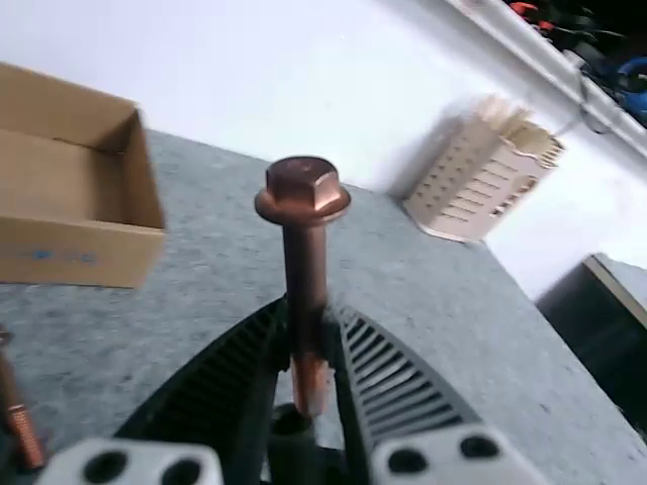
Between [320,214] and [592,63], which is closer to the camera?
[320,214]

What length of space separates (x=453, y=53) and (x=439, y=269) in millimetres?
263

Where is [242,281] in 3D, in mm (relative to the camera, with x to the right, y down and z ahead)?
(-65, 31, 358)

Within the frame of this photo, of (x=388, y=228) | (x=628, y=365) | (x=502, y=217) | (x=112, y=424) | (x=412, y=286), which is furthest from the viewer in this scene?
(x=628, y=365)

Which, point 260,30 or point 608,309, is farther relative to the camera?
point 608,309

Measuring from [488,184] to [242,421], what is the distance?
0.63 meters

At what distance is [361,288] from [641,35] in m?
0.72

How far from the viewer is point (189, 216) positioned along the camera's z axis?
1.255 ft

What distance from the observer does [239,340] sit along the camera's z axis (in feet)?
0.35

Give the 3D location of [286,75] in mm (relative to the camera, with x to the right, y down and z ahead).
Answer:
(-39, -173, 473)

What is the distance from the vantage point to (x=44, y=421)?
0.694 ft

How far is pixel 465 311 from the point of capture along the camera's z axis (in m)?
0.53

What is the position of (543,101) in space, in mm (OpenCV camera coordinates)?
(325, -209, 680)

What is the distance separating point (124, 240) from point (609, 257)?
1267mm

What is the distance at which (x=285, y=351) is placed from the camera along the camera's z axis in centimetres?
11.5

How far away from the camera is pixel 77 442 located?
212 mm

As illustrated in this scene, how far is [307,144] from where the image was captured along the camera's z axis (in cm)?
54.9

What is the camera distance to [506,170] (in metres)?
0.64

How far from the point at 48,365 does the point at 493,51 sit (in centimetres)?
57.2

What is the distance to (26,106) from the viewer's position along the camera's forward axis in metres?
0.33

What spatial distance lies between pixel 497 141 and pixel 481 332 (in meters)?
0.25

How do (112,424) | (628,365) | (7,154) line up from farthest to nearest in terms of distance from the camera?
1. (628,365)
2. (7,154)
3. (112,424)

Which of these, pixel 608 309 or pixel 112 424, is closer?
pixel 112 424
